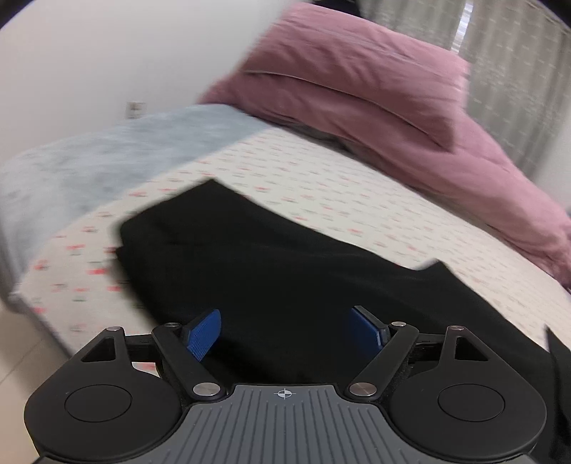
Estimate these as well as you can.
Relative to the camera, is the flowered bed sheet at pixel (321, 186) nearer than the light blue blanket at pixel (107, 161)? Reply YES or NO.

NO.

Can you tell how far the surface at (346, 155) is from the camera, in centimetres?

It's 67.6 centimetres away.

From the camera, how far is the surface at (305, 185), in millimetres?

458 millimetres, roughly.

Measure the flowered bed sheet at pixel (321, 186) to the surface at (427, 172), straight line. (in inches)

Straight line: 13.6 inches.

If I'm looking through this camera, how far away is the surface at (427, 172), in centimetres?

61.3 centimetres or so.

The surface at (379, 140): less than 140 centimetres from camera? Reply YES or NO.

YES.

